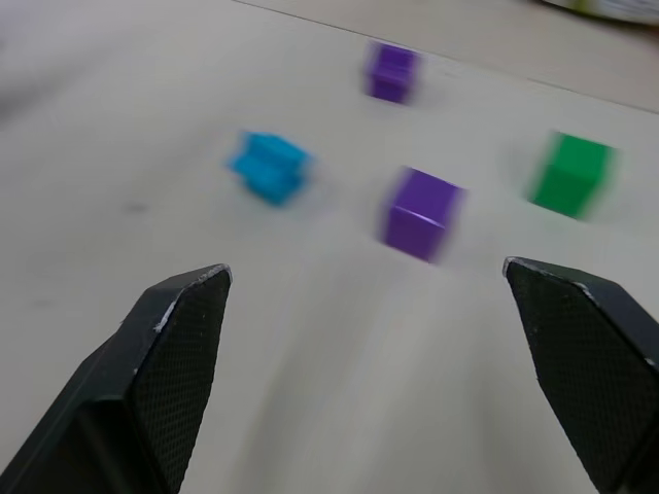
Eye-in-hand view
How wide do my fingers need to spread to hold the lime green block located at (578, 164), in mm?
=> Around 26 mm, I'd say.
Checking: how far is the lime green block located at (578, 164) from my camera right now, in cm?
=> The depth is 19.1 cm.
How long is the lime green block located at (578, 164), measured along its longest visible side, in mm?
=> Roughly 38 mm.
